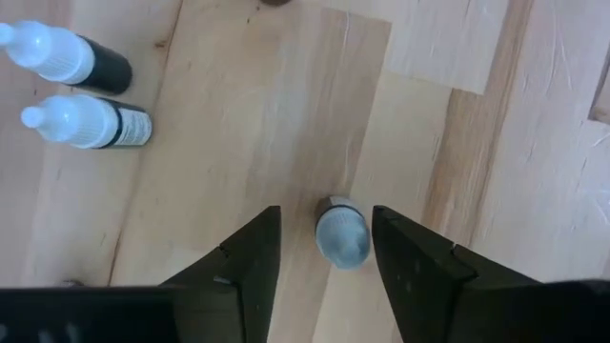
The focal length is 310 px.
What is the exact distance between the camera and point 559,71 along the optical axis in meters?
0.126

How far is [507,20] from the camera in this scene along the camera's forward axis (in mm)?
125

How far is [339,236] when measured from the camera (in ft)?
0.314

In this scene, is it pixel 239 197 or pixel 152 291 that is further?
pixel 239 197

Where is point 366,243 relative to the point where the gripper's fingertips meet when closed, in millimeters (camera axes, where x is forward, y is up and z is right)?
(-13, -4, 9)

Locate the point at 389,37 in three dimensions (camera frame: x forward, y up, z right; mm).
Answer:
(127, 55, 36)

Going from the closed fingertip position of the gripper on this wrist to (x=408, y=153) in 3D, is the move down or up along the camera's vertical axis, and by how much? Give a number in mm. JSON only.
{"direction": "up", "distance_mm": 26}

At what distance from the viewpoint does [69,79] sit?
102mm

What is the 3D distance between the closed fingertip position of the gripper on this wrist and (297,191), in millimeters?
28

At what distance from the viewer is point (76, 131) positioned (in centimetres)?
9.4

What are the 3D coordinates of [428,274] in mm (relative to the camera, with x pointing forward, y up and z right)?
(73, -25, 30)

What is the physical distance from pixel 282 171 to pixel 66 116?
2.99 inches

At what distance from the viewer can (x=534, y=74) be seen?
12.6 centimetres

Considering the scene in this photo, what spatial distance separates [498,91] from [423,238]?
84 mm

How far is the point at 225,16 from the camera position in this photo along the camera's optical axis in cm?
12.9

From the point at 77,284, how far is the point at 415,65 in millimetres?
175

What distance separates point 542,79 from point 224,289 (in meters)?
0.146

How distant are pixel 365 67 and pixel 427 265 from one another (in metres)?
0.086

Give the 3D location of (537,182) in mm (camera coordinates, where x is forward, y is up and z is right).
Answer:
(129, -5, 99)

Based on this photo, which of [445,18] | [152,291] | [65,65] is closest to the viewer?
[152,291]

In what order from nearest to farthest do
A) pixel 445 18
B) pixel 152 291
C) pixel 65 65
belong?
pixel 152 291, pixel 65 65, pixel 445 18

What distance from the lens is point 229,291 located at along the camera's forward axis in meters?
0.054

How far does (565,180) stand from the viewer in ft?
0.421

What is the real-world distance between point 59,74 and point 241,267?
0.295 ft

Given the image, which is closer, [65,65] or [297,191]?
[65,65]

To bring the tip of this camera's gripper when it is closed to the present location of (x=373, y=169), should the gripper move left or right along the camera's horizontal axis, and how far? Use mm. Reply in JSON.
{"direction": "right", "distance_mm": 19}

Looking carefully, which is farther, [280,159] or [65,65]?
[280,159]
